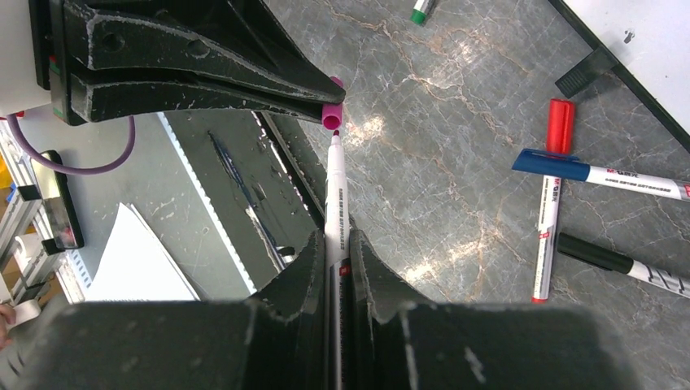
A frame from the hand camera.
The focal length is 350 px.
The scene depth at pixel [272, 138] is fourteen inches.
By my estimate, pixel [599, 297] is nine inches from the camera.
From the camera's viewpoint, the closer of pixel [220, 26] and pixel [382, 164] is pixel [220, 26].
The z-distance from the camera to pixel [336, 236] is five inches.
